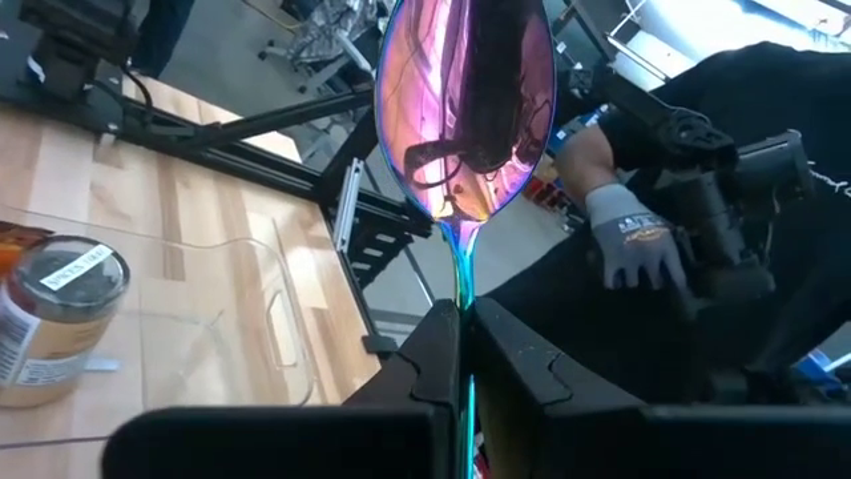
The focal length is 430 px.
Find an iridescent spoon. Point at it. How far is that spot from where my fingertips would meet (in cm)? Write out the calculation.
Where the fingertips would meet: pixel (468, 319), depth ≈ 11.0 cm
Iridescent spoon: pixel (466, 81), depth ≈ 10.0 cm
Forward = object depth - fingertip depth = 10.0 - 11.0 = -1.0 cm
Right of the fingertips ≈ -0.1 cm
Down from the fingertips ≈ -5.7 cm
Total distance = √(forward² + right² + down²) = √((-1.0)² + (-0.1)² + (-5.7)²) = 5.8 cm
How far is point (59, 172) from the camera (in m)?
0.43
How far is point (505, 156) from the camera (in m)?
0.10
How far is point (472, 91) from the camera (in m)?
0.10
